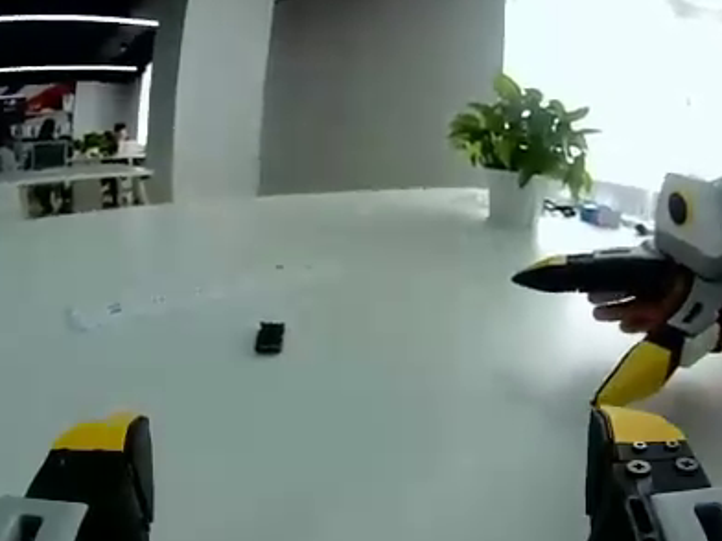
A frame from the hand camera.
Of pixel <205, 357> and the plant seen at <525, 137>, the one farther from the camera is the plant seen at <525, 137>.
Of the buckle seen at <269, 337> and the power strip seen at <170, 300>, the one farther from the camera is the power strip.
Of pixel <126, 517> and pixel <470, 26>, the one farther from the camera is pixel <470, 26>.
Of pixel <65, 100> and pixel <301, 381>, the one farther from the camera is pixel <65, 100>.
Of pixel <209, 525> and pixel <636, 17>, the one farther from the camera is pixel <636, 17>.
